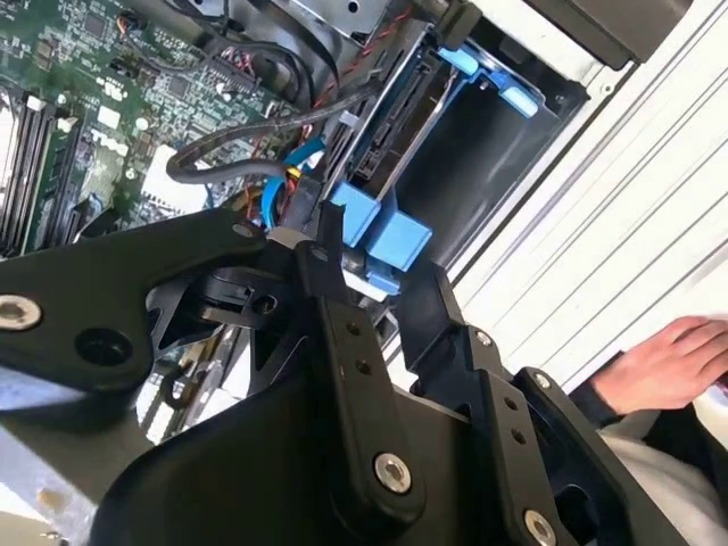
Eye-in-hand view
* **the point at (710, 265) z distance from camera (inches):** 15.8
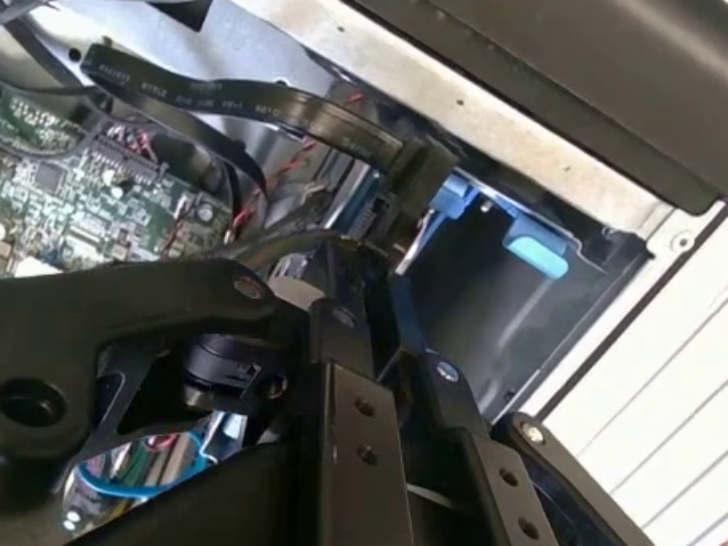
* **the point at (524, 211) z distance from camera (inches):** 6.3
